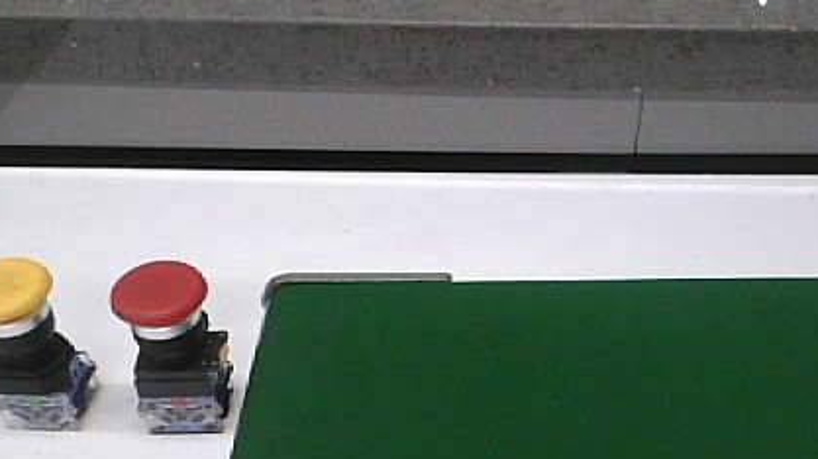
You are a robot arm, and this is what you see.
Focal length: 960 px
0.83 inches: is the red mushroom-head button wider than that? yes
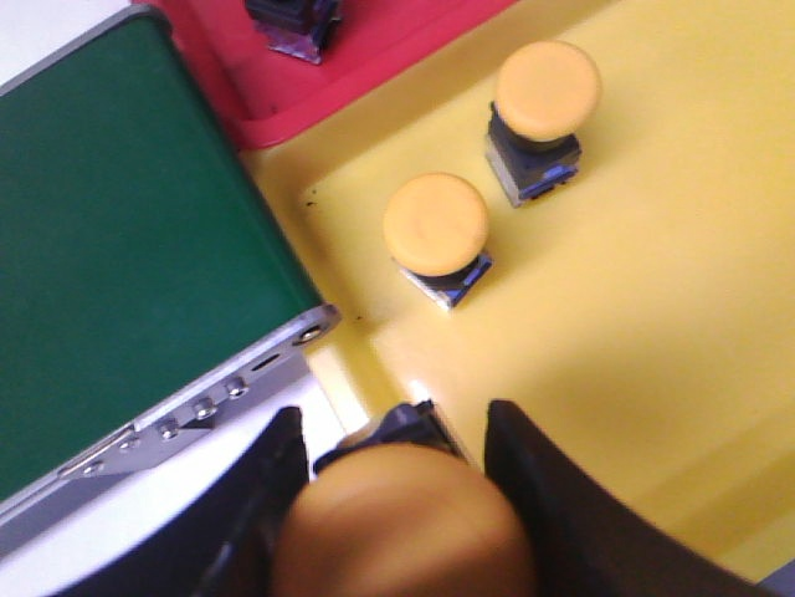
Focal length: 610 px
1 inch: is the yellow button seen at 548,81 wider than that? yes
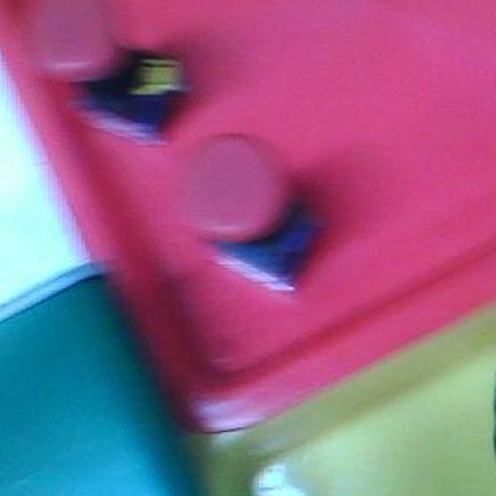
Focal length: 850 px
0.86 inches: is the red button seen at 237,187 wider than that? yes
